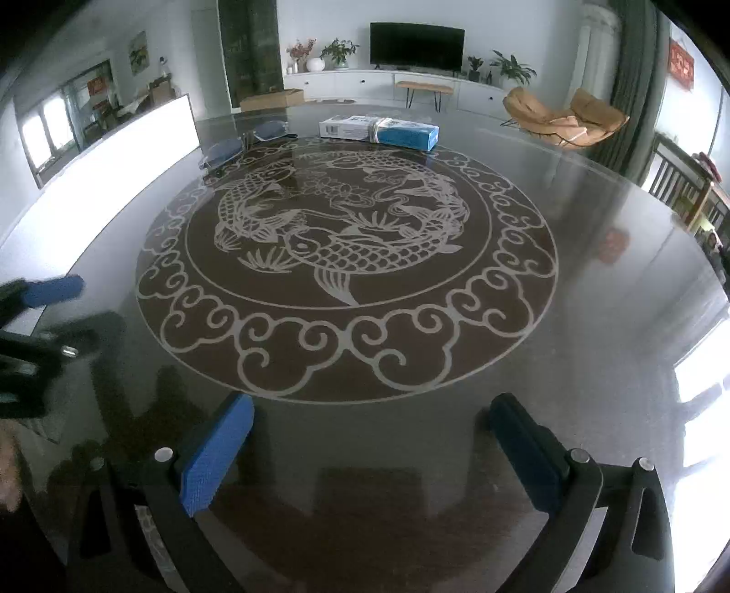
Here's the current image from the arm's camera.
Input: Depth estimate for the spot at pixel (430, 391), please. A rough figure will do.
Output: The camera is separated from the spot at pixel (430, 391) by 12 centimeters.
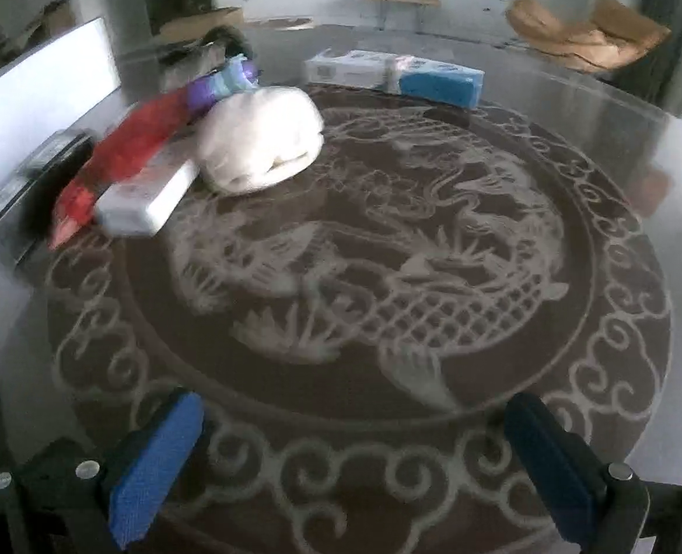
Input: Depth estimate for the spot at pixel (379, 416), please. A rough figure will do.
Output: The camera is separated from the spot at pixel (379, 416) by 11 centimeters.
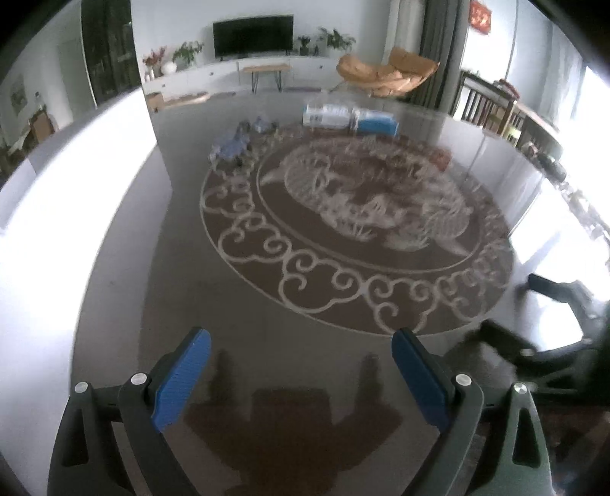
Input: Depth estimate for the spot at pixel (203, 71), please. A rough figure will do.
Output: The camera is separated from the spot at pixel (203, 71) by 176 centimeters.
